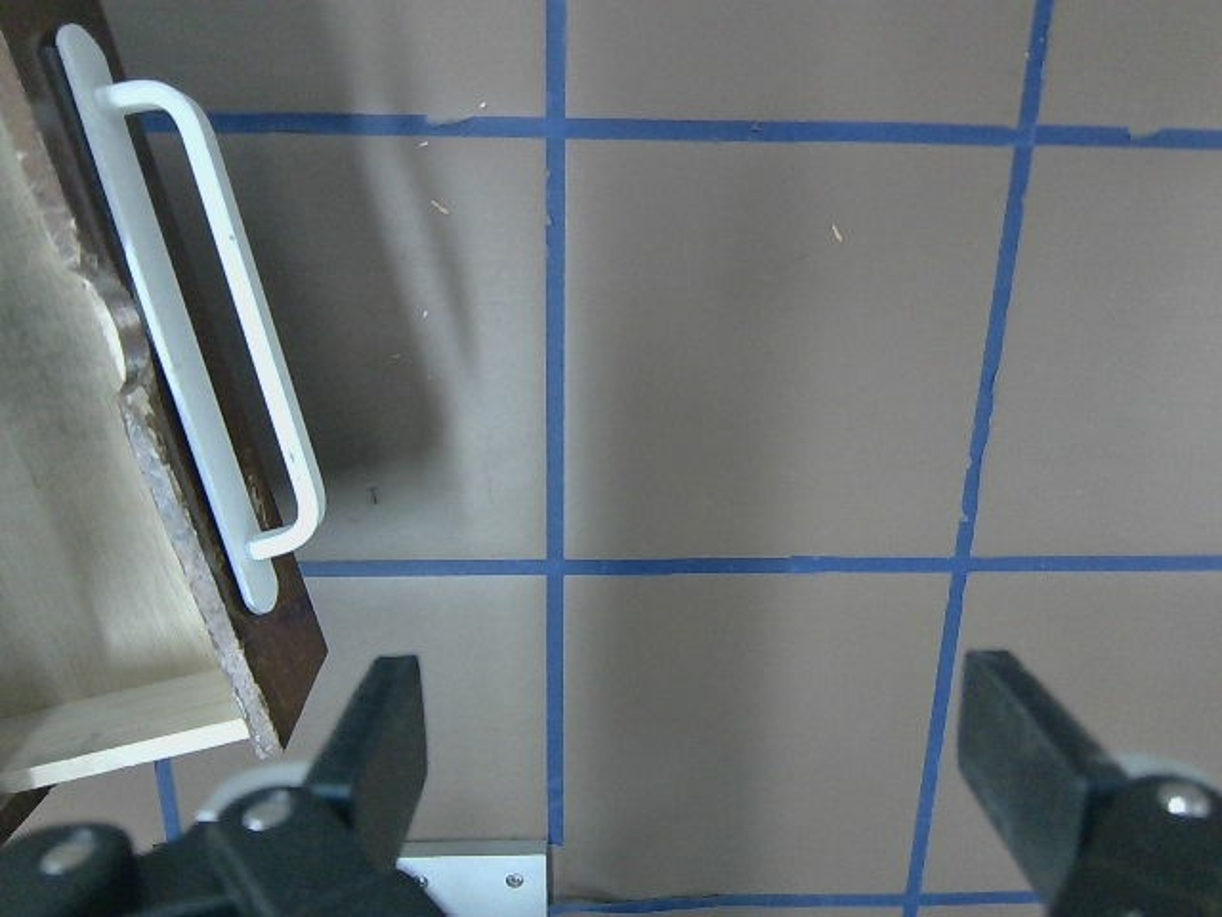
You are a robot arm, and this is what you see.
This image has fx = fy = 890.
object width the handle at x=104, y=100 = 40 mm
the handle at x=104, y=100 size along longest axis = 164 mm
